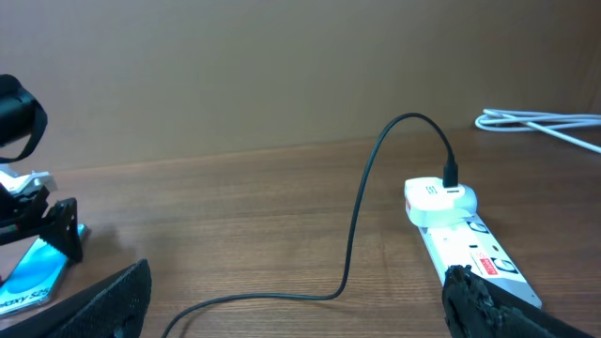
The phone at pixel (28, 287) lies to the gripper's left.
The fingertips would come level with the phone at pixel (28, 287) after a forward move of 19 cm.
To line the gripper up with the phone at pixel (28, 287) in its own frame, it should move 32 cm to the left and 20 cm down.
